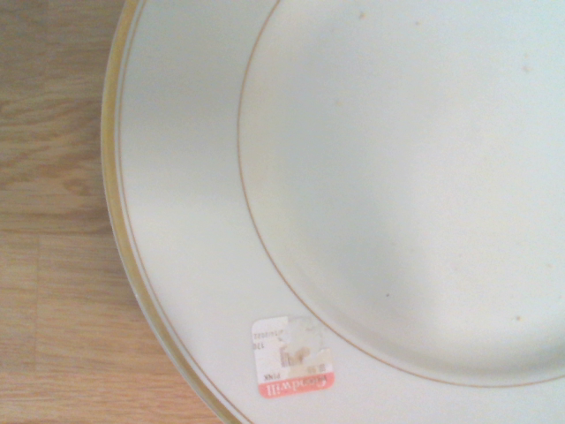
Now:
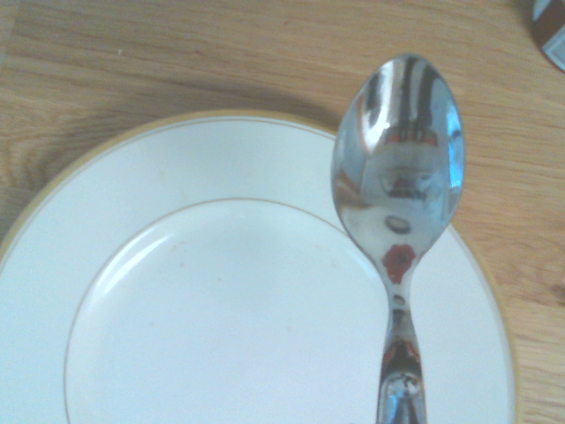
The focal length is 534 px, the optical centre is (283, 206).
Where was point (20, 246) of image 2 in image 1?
[146, 15]
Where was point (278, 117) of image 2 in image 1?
out of view
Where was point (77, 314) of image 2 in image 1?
[243, 105]
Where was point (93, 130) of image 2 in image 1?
out of view
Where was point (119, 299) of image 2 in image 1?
[293, 78]
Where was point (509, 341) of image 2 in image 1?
out of view
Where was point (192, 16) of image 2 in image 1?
out of view
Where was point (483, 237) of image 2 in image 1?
out of view
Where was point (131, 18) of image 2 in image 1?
out of view
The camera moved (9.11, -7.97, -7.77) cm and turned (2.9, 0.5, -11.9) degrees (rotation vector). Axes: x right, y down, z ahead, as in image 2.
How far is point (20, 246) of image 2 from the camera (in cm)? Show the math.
In image 1: (146, 15)
Lens distortion: small
With the camera's turn undone = (146, 15) rotated by (-2.9, -0.5, 11.9) degrees = (182, 20)
Shift in y = 20 - 246 = -226 px
Pixels from centre = 20 - 206 = -186 px
Depth = (focal length · move down - pixels from centre · move ahead) / shift = (534 · (-7.97) - (-186) · (-7.77)) / (-226) = (-4255.98 - 1445.22) / (-226) = -5701.2 / (-226) = 25.2 cm
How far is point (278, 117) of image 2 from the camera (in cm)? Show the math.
In image 1: out of view, so can't triangulate
Estimated depth ≈ 26.5 cm
